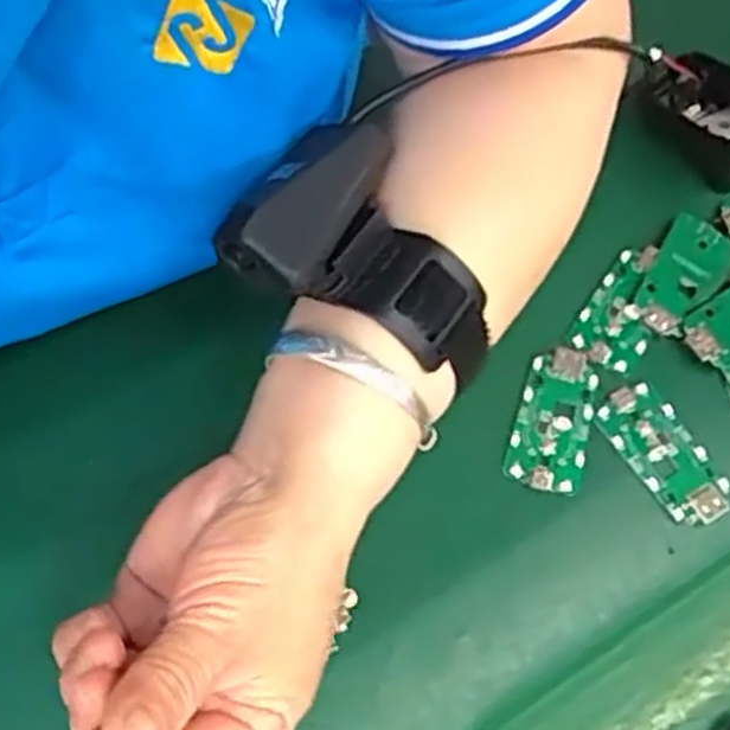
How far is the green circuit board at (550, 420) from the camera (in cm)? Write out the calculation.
Edges: (572, 349), (536, 490)
Real size ≈ 6.4 cm
Size in the image = √((572 - 536)² + (490 - 349)²) = 146 px
Focal length ≈ 910 px
Depth = focal length × real size / size in the image = 910 × 6.4 / 146 = 39.9 cm
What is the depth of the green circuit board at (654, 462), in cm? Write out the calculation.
Edges: (613, 389), (717, 520)
Real size ≈ 7.2 cm
Size in the image = √((717 - 613)² + (520 - 389)²) = 167 px
Depth = focal length × real size / size in the image = 910 × 7.2 / 167 = 39.2 cm
